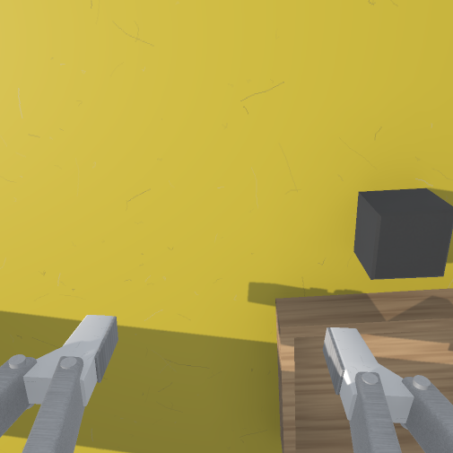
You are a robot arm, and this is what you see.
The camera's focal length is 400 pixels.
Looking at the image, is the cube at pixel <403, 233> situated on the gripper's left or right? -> right
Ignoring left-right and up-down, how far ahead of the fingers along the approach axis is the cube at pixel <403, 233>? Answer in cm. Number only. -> 1.5
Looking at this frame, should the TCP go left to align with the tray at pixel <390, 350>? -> no
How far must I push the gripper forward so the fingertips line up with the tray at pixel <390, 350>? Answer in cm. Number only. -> 4.0
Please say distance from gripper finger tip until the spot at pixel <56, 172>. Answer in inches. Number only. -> 3.7
